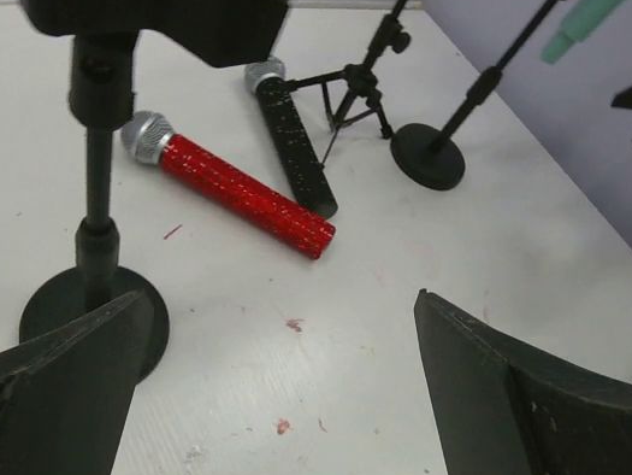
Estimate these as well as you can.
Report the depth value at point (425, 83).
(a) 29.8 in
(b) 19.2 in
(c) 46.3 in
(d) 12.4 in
(a) 29.8 in

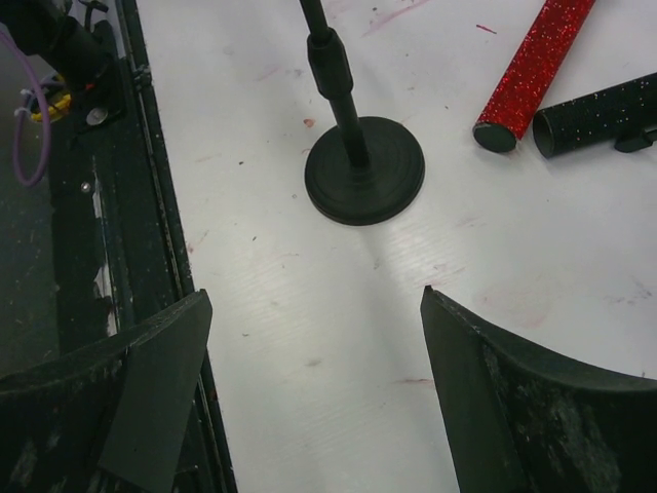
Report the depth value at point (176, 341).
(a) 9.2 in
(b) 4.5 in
(b) 4.5 in

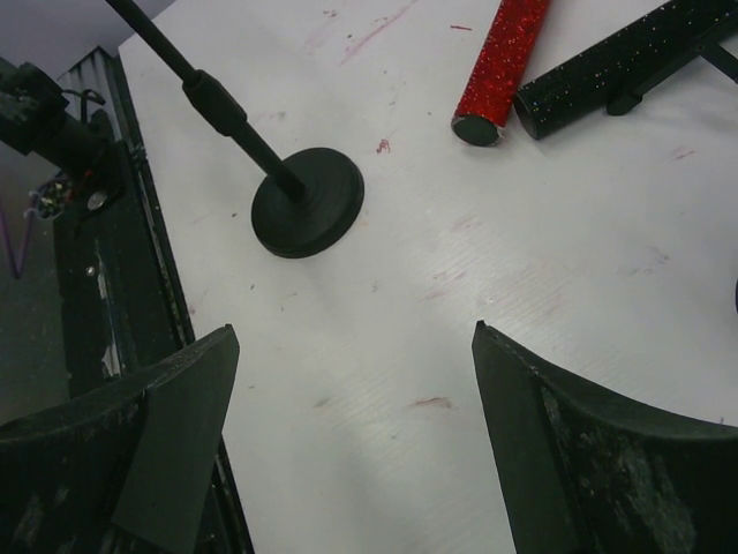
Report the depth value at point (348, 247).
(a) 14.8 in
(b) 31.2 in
(a) 14.8 in

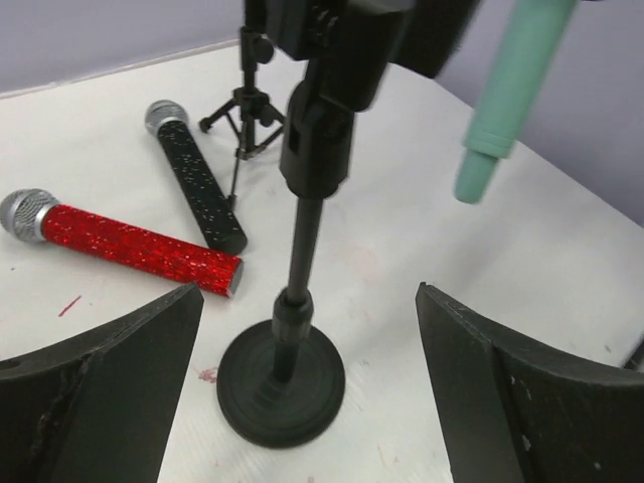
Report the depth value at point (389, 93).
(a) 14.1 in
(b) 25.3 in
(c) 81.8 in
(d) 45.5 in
(b) 25.3 in

